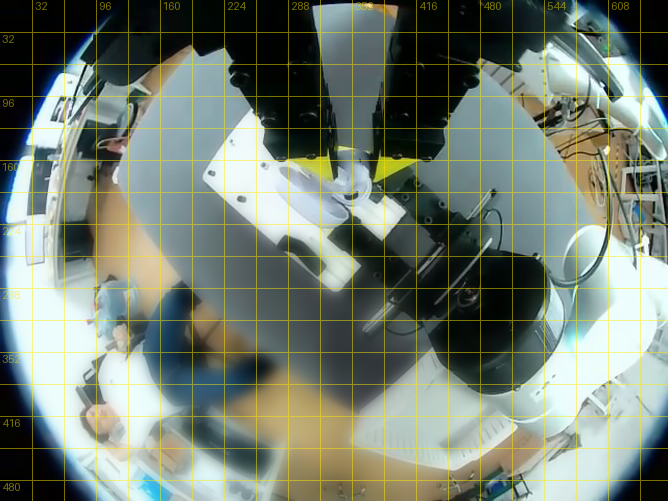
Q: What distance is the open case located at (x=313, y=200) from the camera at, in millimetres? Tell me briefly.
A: It's roughly 115 mm from the lens.
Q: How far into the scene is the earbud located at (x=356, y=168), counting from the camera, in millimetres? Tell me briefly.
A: It's 108 mm away.
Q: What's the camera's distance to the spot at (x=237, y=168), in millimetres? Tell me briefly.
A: I'd say 295 mm.
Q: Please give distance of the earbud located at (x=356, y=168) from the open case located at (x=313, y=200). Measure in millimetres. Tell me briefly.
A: The distance is about 29 mm.
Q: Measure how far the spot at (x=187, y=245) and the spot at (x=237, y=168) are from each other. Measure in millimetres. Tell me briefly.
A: They're about 170 mm apart.
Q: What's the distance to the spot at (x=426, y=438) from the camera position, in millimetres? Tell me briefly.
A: The camera is 364 mm from the spot at (x=426, y=438).
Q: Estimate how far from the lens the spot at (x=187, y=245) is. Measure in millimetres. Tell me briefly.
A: Maybe 327 mm.
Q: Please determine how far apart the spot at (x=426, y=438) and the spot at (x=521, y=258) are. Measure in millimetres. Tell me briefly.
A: Around 521 mm, point to point.
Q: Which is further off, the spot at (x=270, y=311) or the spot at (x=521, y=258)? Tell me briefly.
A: The spot at (x=270, y=311) is further away.
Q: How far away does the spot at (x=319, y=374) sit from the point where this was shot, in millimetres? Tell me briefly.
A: Around 346 mm.
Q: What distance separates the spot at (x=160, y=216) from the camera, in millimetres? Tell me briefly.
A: The depth is 323 mm.
